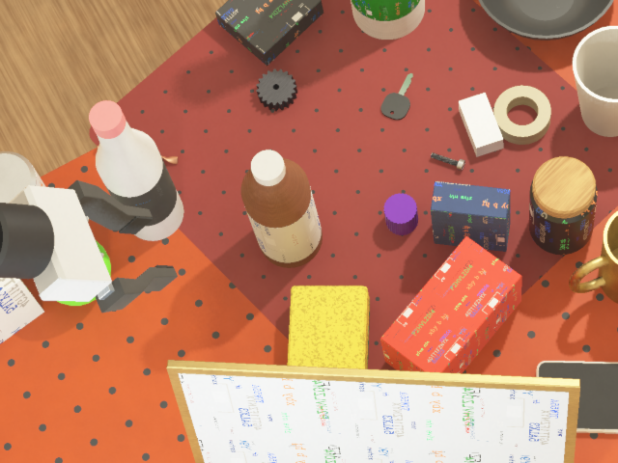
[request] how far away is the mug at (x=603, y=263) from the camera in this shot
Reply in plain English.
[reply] Maybe 1.59 meters.
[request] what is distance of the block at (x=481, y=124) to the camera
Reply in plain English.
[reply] 1.72 meters, roughly.
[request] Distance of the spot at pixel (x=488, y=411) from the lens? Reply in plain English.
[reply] The spot at pixel (x=488, y=411) sits about 1.46 meters away.
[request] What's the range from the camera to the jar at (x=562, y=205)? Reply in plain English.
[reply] Depth: 1.59 meters.
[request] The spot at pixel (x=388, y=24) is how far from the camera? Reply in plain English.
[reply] About 1.76 meters from the camera.
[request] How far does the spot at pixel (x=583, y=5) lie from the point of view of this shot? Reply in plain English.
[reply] Estimated at 1.78 meters.
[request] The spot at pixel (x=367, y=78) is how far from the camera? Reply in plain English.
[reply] I'd say 1.78 meters.
